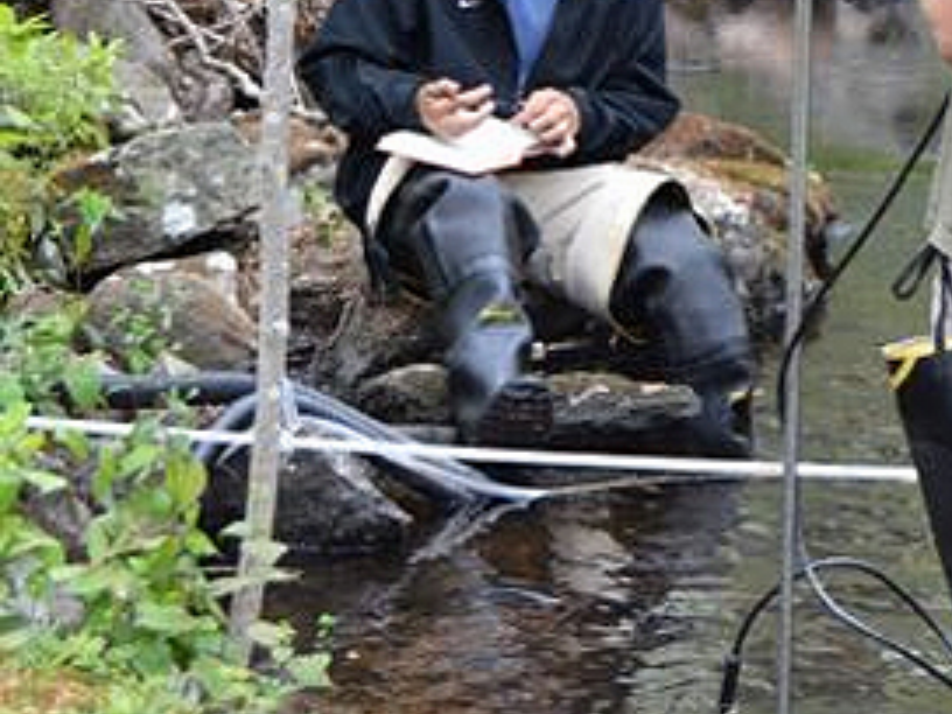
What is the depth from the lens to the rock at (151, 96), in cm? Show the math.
Edge pixels: (122, 53), (122, 138)
Actual size across the line of sight ~ 22.5 cm
Size in pixels = 138 - 53 = 85 px
Focal length ~ 3370 px
Distance = focal length * actual size / size in pixels = 3370 * 22.5 / 85 = 892.1 cm
